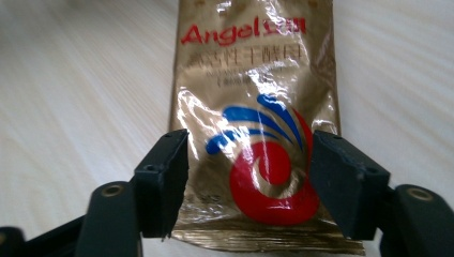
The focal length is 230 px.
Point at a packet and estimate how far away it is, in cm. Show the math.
Pixel: (254, 99)
Edges: (170, 127), (338, 127)
Span in the image = 338 − 170 = 168 px
Physical span ≈ 8.1 cm
Distance from the camera = focal length × physical span / span in the image = 230 × 8.1 / 168 = 11.1 cm
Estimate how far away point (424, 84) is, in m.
0.128
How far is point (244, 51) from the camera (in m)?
0.122
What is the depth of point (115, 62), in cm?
17.3
